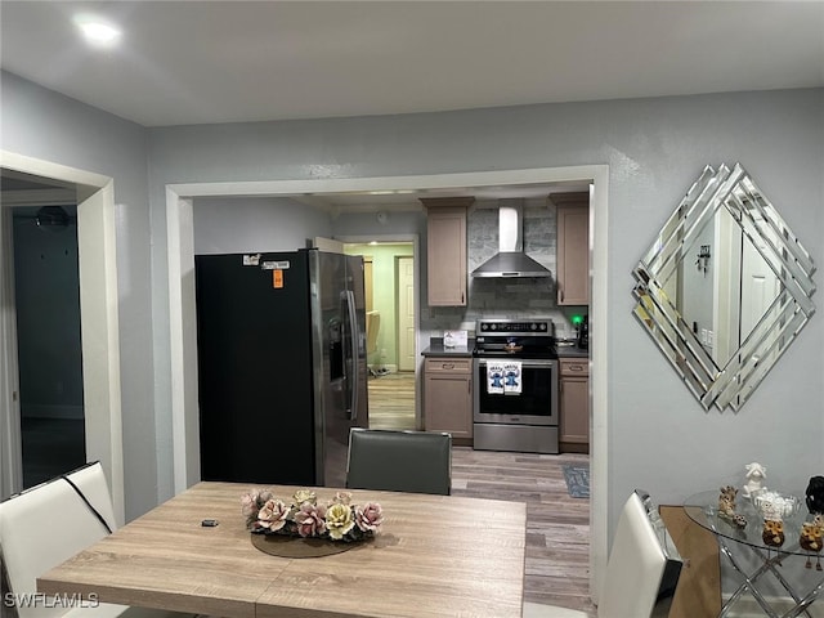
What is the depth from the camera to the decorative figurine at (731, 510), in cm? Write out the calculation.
Edges: (729, 485), (741, 529)
Physical size across the line of sight ≈ 18.9 cm
Size in the image = √((741 - 729)² + (529 - 485)²) = 46 px
Focal length ≈ 540 px
Distance = focal length × physical size / size in the image = 540 × 18.9 / 46 = 221.9 cm
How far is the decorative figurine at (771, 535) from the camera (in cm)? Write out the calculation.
Edges: (773, 519), (773, 547)
Physical size across the line of sight ≈ 10.1 cm
Size in the image = 547 - 519 = 28 px
Distance = focal length × physical size / size in the image = 540 × 10.1 / 28 = 194.8 cm
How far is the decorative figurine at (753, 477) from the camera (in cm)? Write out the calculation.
Edges: (756, 462), (753, 497)
Physical size across the line of sight ≈ 15.4 cm
Size in the image = √((756 - 753)² + (497 - 462)²) = 35 px
Distance = focal length × physical size / size in the image = 540 × 15.4 / 35 = 237.6 cm
